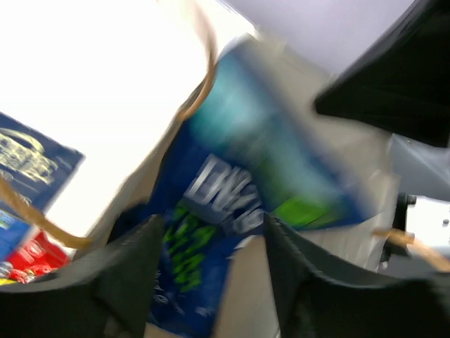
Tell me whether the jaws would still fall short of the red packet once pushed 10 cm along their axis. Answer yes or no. no
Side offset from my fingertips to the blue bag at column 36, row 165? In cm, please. 23.7 cm left
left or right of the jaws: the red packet left
